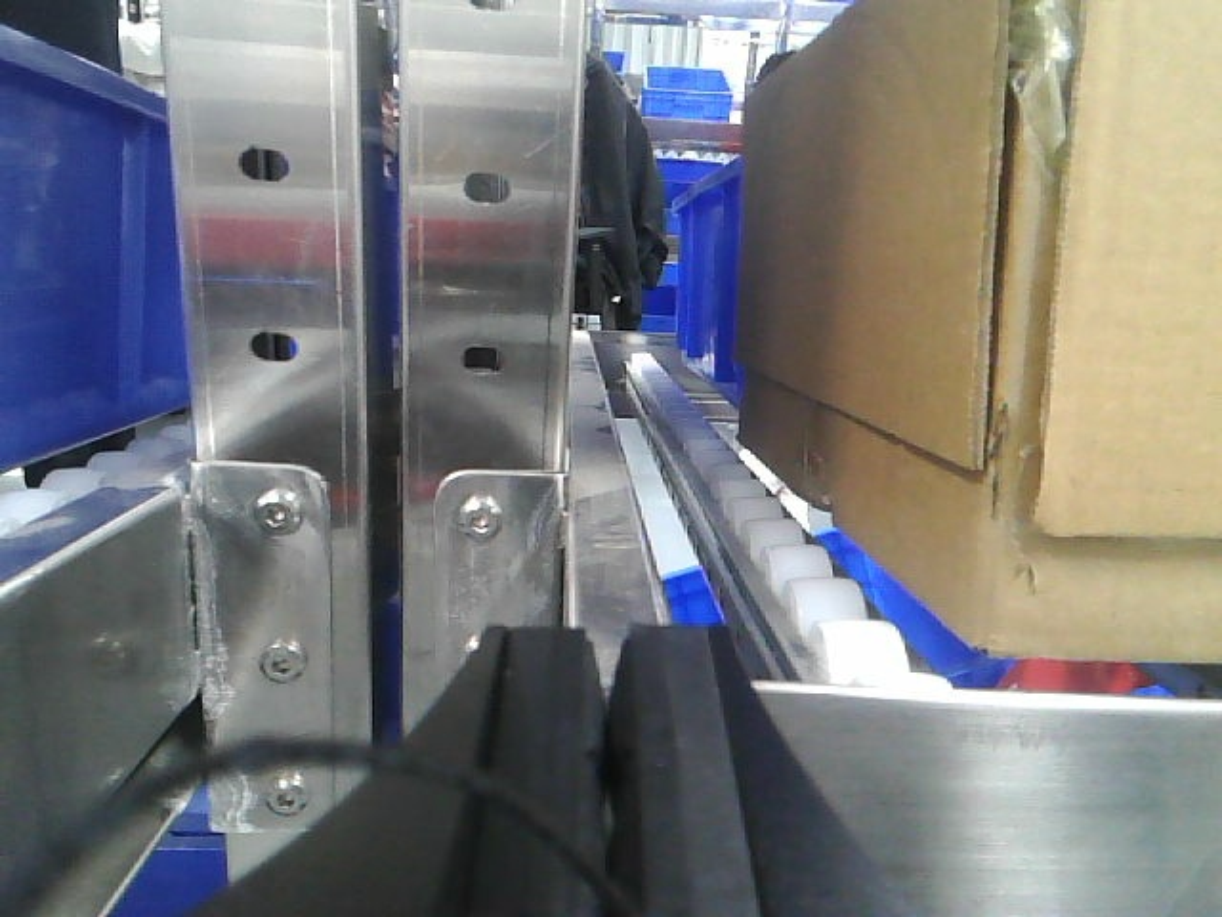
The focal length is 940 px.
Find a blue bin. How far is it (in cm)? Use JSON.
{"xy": [79, 247], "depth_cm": 46.1}
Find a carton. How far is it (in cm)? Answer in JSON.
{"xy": [919, 247], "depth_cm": 29.4}
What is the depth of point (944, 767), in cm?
20.0
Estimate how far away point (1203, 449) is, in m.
0.224
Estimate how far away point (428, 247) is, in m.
0.267
